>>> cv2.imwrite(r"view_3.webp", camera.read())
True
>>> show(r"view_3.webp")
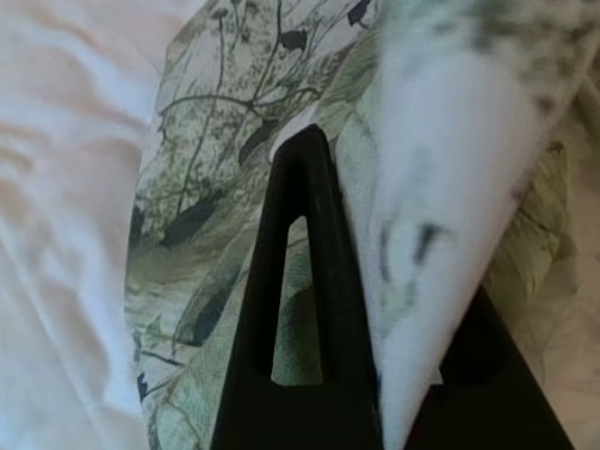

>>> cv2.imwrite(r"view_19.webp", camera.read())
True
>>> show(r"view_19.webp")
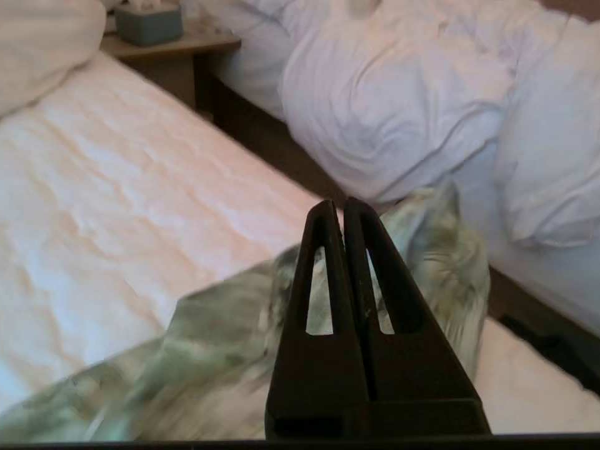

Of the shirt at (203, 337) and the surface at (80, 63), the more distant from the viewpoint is the surface at (80, 63).
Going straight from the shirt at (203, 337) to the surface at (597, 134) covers 688 mm.
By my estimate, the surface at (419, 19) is 1044 mm from the camera.
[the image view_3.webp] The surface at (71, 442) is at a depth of 309 mm.
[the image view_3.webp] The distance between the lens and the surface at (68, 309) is 337 mm.
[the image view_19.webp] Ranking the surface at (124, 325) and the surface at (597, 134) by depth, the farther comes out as the surface at (597, 134).
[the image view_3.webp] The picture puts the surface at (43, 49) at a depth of 407 mm.
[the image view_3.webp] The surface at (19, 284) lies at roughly 338 mm from the camera.
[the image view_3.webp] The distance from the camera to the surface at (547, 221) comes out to 358 mm.
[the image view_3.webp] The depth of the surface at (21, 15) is 415 mm.
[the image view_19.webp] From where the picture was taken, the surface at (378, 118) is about 865 mm away.
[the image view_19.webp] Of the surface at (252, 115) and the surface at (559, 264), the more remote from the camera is the surface at (252, 115).
